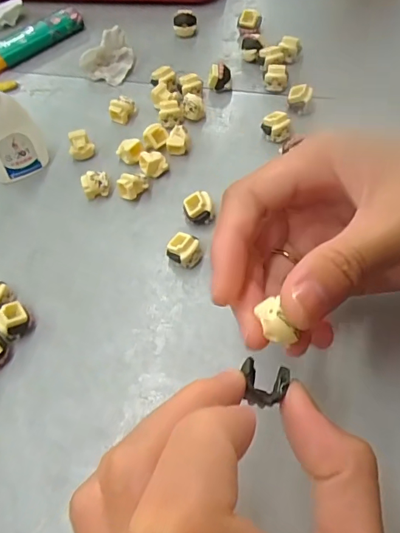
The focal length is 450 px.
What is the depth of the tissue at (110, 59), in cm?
30.7
